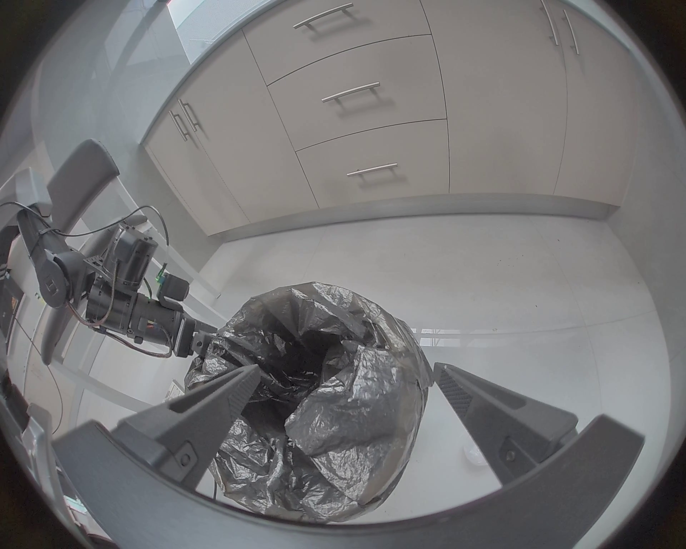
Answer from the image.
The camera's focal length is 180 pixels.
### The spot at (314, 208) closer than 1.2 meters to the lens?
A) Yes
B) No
A)

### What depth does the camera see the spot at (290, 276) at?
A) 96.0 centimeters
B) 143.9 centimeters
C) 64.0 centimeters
C)

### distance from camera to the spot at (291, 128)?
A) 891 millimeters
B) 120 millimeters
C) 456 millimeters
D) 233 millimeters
C)

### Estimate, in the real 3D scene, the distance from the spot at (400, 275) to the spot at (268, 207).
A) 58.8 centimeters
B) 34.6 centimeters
A)

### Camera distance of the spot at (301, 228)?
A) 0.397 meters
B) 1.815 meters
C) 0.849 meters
C)

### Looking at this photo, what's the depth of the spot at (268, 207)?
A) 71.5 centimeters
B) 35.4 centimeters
A)

